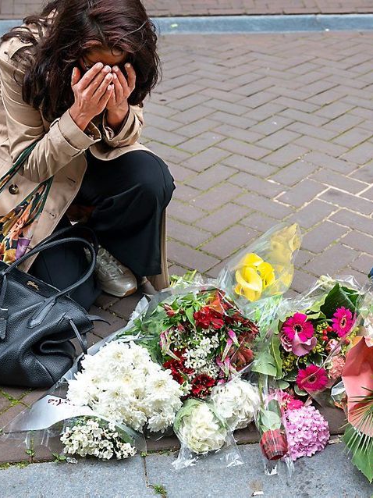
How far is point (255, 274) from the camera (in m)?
3.03
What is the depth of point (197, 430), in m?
2.43
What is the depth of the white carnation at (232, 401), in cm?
251.0
